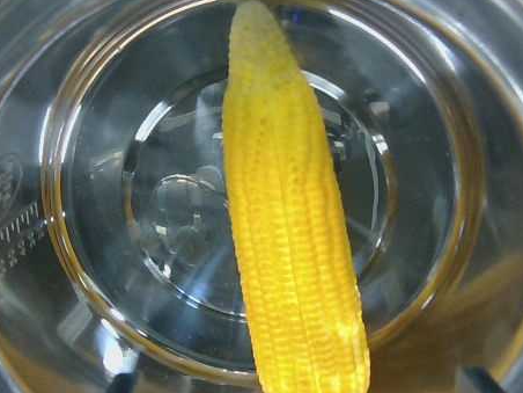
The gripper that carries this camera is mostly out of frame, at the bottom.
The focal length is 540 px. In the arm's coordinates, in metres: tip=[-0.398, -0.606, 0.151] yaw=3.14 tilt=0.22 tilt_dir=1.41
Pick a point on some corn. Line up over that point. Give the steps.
Corn: at (293, 250)
Spot straight below the gripper: (290, 298)
Gap right in the image: about 0.001 m
Gap up in the image: about 0.020 m
Image right, in the arm's axes = (cos(yaw), sin(yaw)) = (cos(3.14), sin(3.14)) = (-1.000, 0.002)
Image up, in the arm's axes = (-sin(yaw), cos(yaw)) = (-0.002, -1.000)
Move = gap right * image right + gap up * image up = 0.001 * (-1.000, 0.002) + 0.020 * (-0.002, -1.000) = (-0.001, -0.020) m
New position = tip + move = (-0.398, -0.606) + (-0.001, -0.020) = (-0.399, -0.626) m
Length of the move = sqrt((-0.001)^2 + (-0.020)^2) = 0.02002 m
Lined up already (within 0.02 m)? 0.02002 >= 0.02, so no
